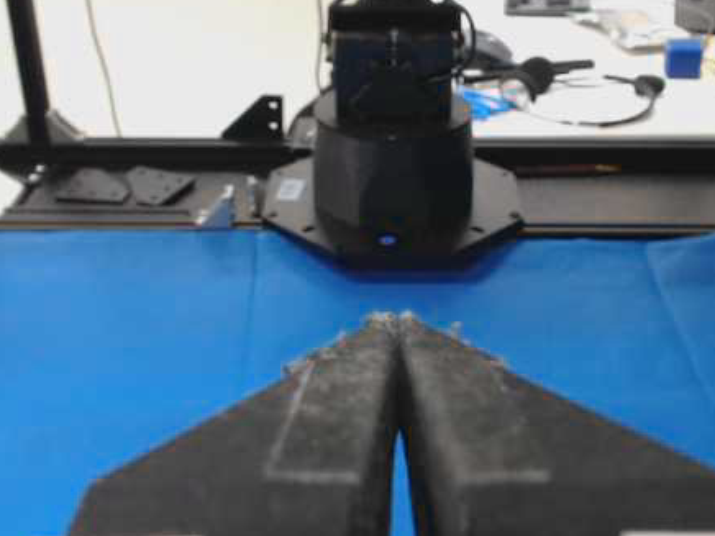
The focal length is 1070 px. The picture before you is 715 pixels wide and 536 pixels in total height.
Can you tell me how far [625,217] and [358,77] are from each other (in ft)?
0.774

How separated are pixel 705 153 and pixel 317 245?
339 mm

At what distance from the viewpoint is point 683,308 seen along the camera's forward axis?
0.666 m

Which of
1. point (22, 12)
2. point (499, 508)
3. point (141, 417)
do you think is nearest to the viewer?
point (499, 508)

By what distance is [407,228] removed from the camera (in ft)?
2.332

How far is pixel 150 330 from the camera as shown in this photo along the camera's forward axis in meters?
0.672

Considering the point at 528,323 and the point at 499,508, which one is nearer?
the point at 499,508

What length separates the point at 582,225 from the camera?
763 millimetres

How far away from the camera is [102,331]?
0.670 metres

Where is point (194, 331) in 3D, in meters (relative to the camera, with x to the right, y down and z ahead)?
(-0.102, 0.040, 0.670)

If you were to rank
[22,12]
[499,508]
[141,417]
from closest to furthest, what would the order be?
[499,508] → [141,417] → [22,12]

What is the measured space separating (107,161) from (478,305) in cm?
36.4

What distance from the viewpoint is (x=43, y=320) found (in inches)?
26.83

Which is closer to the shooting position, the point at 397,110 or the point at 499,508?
the point at 499,508

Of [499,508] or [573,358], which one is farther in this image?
[573,358]

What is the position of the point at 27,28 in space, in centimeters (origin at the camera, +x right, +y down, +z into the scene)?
(-25.5, -18.5, 83.9)

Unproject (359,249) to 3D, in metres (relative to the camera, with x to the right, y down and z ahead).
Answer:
(0.002, -0.012, 0.698)

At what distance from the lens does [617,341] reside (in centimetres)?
64.0

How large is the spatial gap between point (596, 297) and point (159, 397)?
282 millimetres

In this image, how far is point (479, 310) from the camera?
0.669 meters

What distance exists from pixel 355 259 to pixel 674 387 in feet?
0.719

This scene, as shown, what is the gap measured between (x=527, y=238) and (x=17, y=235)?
0.365 metres

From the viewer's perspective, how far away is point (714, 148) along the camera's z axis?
33.16 inches
